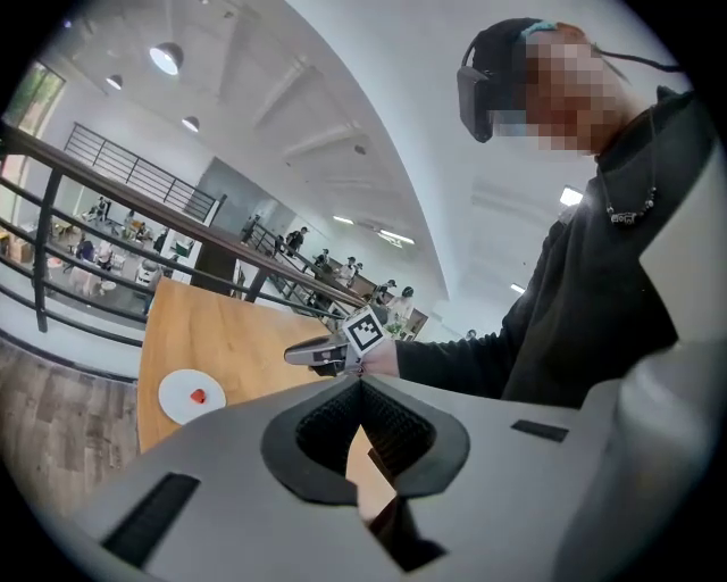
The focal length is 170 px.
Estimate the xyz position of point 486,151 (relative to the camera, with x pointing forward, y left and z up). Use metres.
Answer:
(1.386, -1.421, 1.628)

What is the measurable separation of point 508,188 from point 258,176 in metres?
5.53

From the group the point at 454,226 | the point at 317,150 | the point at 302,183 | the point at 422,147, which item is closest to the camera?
the point at 422,147

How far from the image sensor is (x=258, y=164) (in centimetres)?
358.8

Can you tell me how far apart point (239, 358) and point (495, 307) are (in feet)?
14.63

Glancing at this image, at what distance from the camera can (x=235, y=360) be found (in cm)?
39.0

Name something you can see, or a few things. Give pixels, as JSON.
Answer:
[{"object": "plate", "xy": [183, 396]}]

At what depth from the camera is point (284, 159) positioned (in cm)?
394.9

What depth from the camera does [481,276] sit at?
3686mm

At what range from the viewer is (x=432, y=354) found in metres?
0.32

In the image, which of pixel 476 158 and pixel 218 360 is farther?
pixel 476 158

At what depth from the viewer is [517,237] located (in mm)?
2143

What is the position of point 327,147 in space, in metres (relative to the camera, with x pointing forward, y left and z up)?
(2.814, 0.707, 2.939)

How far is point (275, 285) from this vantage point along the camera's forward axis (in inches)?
117.89

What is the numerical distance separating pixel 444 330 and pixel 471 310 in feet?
2.56

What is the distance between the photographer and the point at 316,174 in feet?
13.30

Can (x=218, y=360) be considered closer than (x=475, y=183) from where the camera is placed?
Yes

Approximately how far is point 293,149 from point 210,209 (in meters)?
2.49
